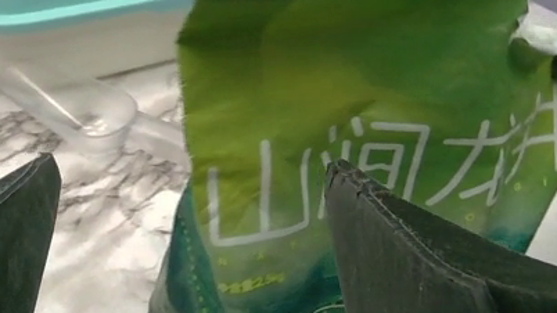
The bag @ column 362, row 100, left of the hand or right of it?
=> Right
The bag — how far ahead of the fingertips along the approach axis (cm)?
=> 3.5 cm
